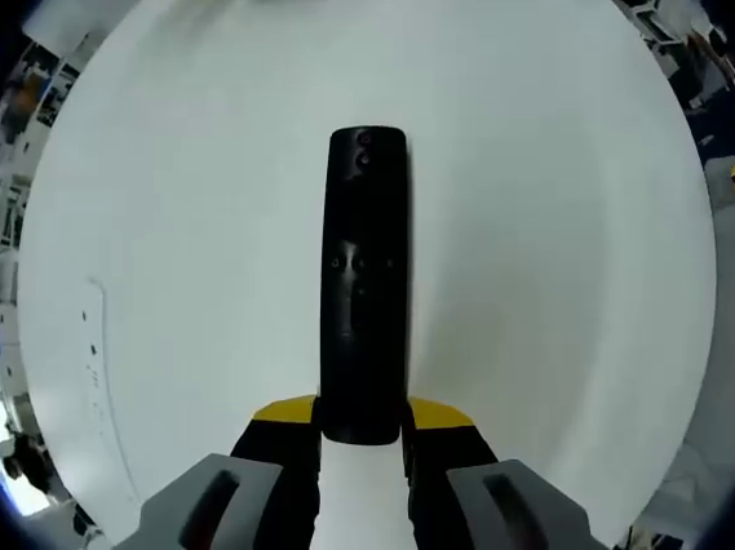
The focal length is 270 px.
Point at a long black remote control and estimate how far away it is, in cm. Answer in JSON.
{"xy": [366, 256], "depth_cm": 11.1}
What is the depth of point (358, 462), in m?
0.12
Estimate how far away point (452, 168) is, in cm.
12.4
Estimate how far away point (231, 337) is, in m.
0.13
